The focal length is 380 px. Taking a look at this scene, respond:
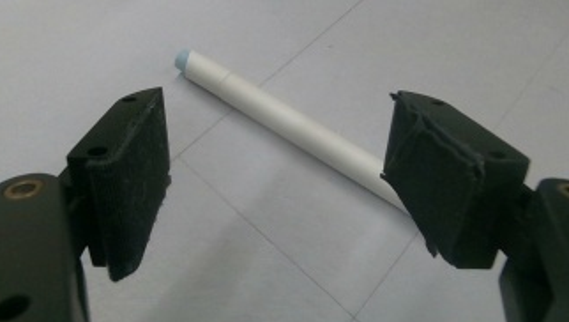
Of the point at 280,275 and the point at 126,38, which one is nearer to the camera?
the point at 280,275

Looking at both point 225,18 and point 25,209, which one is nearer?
point 25,209

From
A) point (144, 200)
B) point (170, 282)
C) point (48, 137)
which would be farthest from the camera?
point (48, 137)

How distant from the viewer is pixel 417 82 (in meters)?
0.18

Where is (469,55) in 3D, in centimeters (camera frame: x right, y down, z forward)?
(9.0, -5.2, 19.5)

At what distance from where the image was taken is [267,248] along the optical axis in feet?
0.47

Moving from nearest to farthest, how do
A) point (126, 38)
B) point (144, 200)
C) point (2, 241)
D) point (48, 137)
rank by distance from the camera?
point (2, 241), point (144, 200), point (48, 137), point (126, 38)

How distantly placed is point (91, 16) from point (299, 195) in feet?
0.48

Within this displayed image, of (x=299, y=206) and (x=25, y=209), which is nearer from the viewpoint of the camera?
(x=25, y=209)

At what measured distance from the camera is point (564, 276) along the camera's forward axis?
60 millimetres

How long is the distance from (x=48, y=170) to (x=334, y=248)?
4.75 inches

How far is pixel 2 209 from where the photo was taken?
6.5 centimetres

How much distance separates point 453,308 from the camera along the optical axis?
13.8cm

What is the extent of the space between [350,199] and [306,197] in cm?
1.7

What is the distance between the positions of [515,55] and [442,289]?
12.6cm

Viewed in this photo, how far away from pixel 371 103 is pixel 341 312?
3.59 inches

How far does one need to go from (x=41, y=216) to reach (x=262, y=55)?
0.14 metres

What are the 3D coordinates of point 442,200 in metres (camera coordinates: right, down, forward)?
(0.034, 0.009, 0.087)

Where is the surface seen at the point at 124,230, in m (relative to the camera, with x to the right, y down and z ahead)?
(-0.034, 0.015, 0.079)

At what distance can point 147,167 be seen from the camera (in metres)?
0.09

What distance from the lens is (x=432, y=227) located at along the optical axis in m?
0.09

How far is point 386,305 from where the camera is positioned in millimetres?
137

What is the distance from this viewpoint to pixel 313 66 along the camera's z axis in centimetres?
18.6
